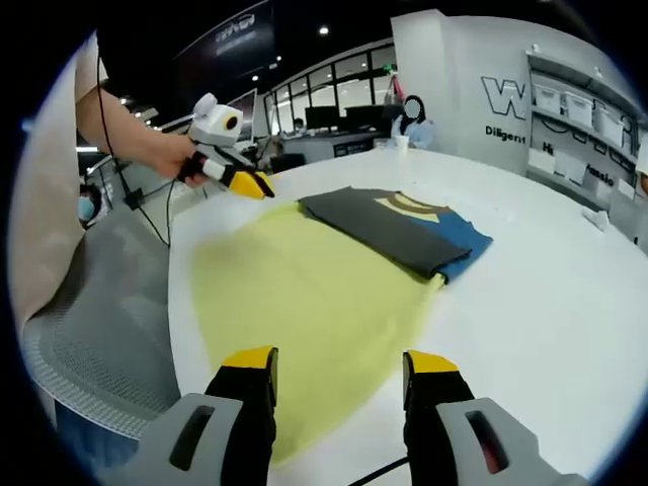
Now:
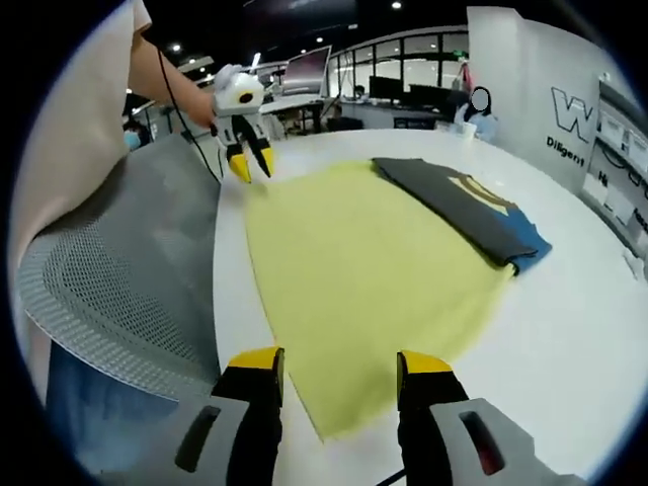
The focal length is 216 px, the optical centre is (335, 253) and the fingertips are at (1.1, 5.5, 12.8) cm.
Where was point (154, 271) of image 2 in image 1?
[127, 336]
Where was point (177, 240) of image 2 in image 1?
[142, 305]
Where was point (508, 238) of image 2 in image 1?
[437, 246]
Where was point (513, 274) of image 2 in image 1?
[443, 283]
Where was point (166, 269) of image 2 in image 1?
[136, 333]
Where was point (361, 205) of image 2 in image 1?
[287, 250]
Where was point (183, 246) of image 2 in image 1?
[148, 310]
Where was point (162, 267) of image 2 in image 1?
[132, 332]
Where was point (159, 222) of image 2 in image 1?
[125, 289]
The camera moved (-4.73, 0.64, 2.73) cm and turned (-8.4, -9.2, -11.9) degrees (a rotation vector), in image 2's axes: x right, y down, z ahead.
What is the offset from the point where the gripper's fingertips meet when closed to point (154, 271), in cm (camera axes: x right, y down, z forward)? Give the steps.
Same point in image 1: (127, 336)
Lens distortion: too large to triangulate
Estimated depth ≈ 14.1 cm
Right of the camera ≈ -16.1 cm
Down from the camera ≈ 1.7 cm
Offset = (right, down, depth) − fingertips = (-16.1, 1.7, 14.1) − (1.1, 5.5, 12.8) = (-17.2, -3.8, 1.3) cm
Between the fingers? no
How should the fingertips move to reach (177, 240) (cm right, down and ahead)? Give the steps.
Same point in image 1: (142, 305)
Lens distortion: too large to triangulate
Estimated depth ≈ 19.6 cm
Right of the camera ≈ -17.9 cm
Down from the camera ≈ -1.5 cm
Offset = (right, down, depth) − fingertips = (-17.9, -1.5, 19.6) − (1.1, 5.5, 12.8) = (-19.0, -7.0, 6.8) cm
Between the fingers? no
